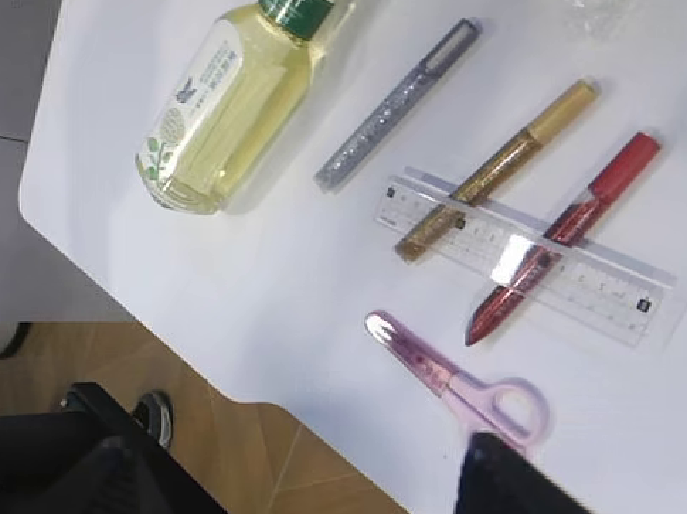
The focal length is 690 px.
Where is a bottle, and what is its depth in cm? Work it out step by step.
Location: (247, 81)
Edge pixels: (189, 69), (282, 124)
Span in the image = sqrt((282 - 189)^2 + (124 - 69)^2) = 108 px
Actual span ≈ 7.0 cm
Depth = focal length * actual span / span in the image = 690 * 7.0 / 108 = 44.7 cm
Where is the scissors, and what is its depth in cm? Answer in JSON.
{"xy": [473, 400], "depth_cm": 37.7}
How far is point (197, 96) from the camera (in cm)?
45.2
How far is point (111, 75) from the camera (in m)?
0.64
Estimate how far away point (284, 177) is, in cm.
48.5
